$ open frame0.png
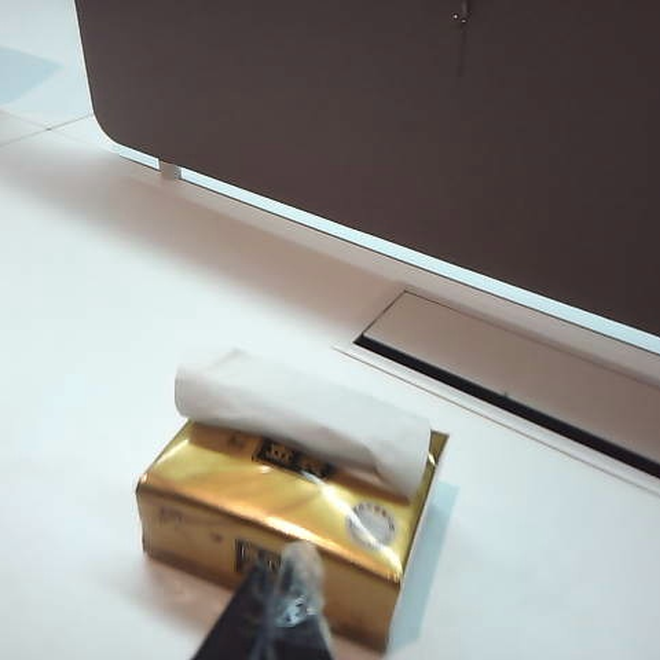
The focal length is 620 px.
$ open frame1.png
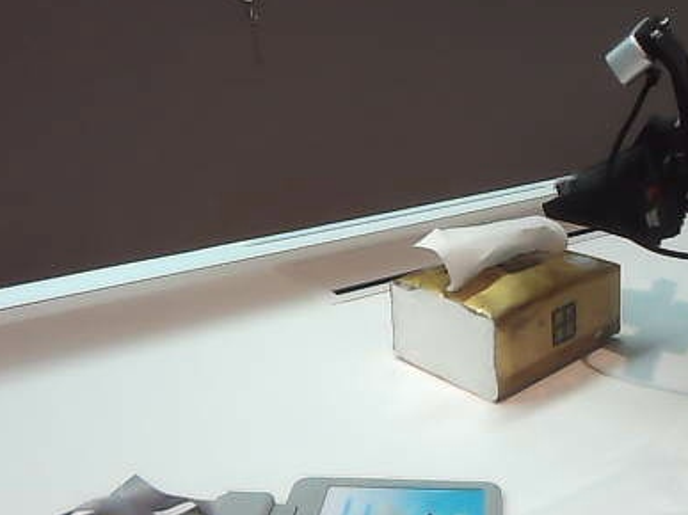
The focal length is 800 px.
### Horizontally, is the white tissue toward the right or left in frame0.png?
Left.

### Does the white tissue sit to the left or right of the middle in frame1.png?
Right.

